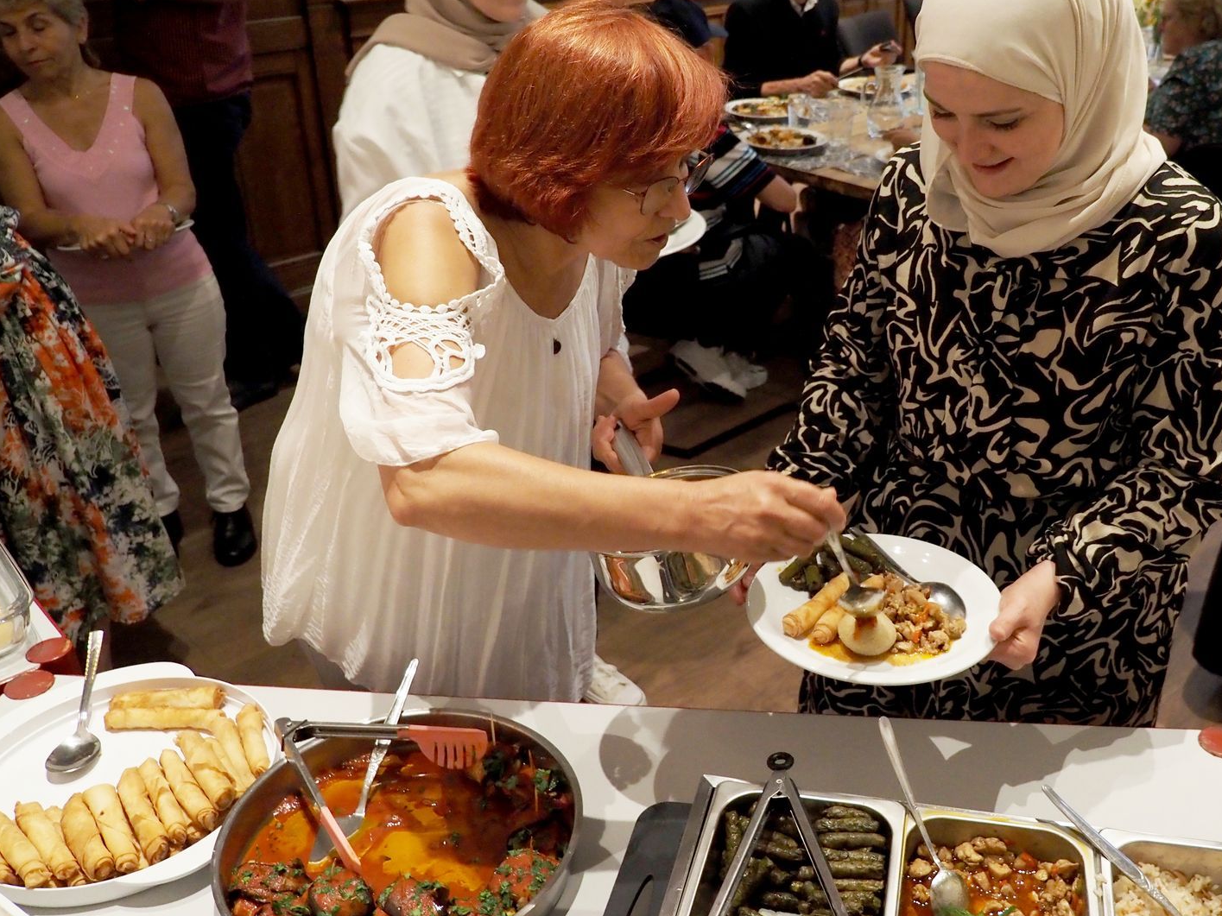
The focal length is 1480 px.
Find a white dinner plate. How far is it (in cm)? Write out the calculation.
Position in the image: (884, 671)
Endpoints: (755, 628), (993, 610)
Span in the image = √((993 - 755)² + (628 - 610)²) = 239 px
Physical span ≈ 28.7 cm
Depth = focal length · physical span / span in the image = 1480 · 28.7 / 239 = 177.7 cm
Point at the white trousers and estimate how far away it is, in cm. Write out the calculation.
Position in the image: (189, 382)
Endpoints: (151, 298), (218, 511)
Span in the image = √((218 - 151)² + (511 - 298)²) = 223 px
Physical span ≈ 52.5 cm
Depth = focal length · physical span / span in the image = 1480 · 52.5 / 223 = 348.4 cm
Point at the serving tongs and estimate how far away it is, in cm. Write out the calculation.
Position in the image: (418, 733)
Endpoints: (300, 778), (484, 733)
Span in the image = √((484 - 300)² + (778 - 733)²) = 189 px
Physical span ≈ 20.9 cm
Depth = focal length · physical span / span in the image = 1480 · 20.9 / 189 = 163.7 cm
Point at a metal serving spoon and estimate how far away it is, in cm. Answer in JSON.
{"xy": [942, 876], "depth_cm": 153.2}
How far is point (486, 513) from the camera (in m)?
1.43
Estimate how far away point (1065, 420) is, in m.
1.82
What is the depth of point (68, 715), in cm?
175.6
